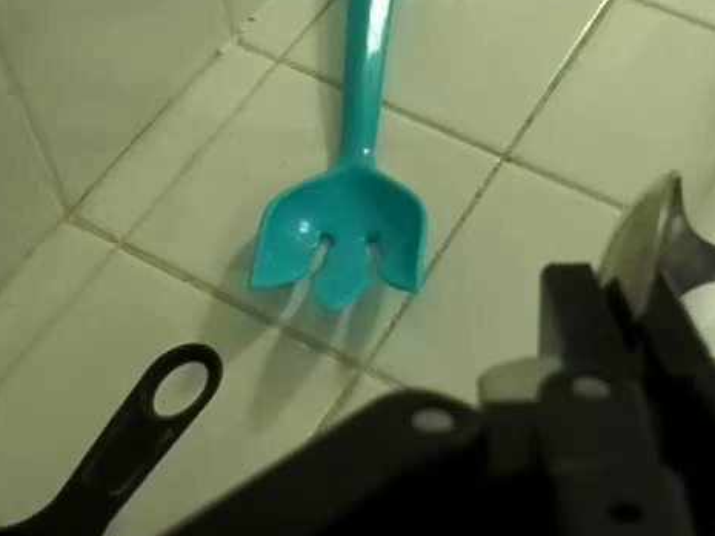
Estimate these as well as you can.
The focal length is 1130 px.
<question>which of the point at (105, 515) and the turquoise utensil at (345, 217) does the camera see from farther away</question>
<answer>turquoise utensil at (345, 217)</answer>
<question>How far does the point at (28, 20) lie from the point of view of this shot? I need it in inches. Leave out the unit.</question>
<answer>15.1</answer>
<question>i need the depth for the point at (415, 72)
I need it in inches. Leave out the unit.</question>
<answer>19.2</answer>
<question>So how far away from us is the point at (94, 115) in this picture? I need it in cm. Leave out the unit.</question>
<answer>44.1</answer>
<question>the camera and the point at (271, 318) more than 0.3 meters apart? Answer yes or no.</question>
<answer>Yes</answer>
